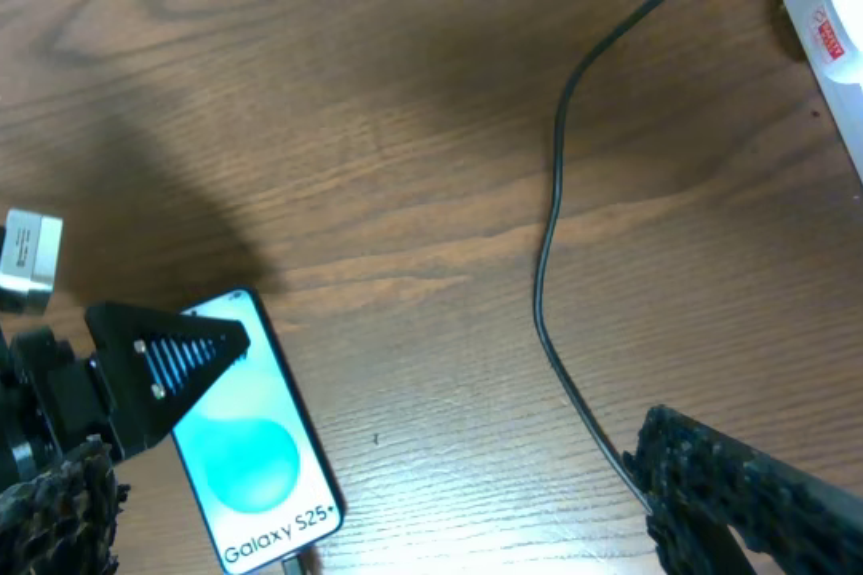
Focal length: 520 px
How far must the jaws travel forward to reach the level of the phone seen at (270, 502)? Tell me briefly.
=> Still 157 millimeters.
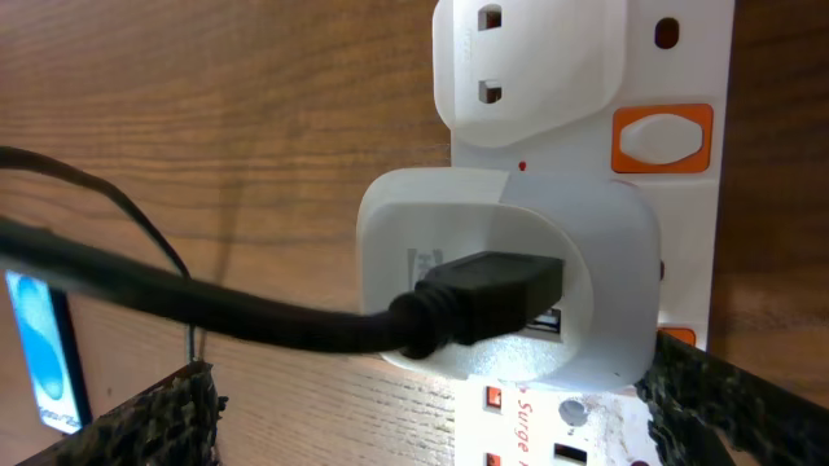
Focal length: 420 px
How far must the jaws travel forward to reach the level of the phone seen at (39, 302)? Tell me briefly.
=> Still 190 millimeters.
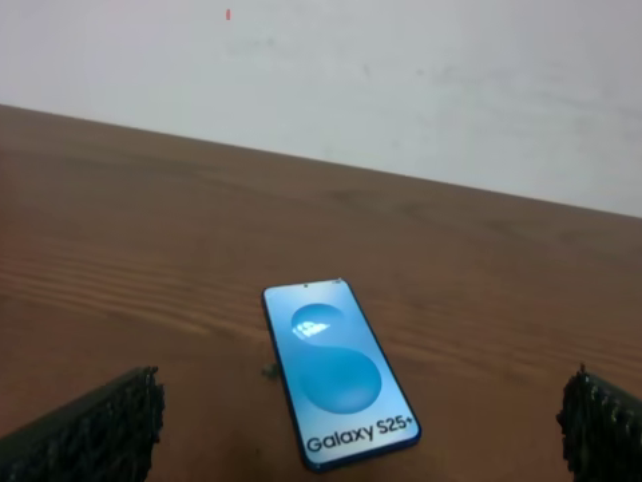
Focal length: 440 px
How far must the jaws travel forward to reach the level of the phone seen at (355, 419)? Tell me briefly.
=> Still 121 millimeters.
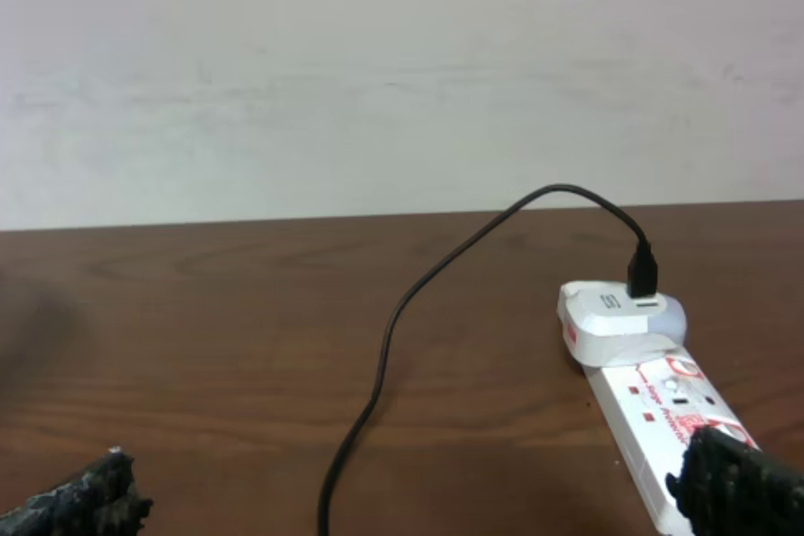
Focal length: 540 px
How far must the jaws travel forward to reach the level of the white adapter seen at (625, 333)? Tell me briefly.
=> Still 214 millimeters.
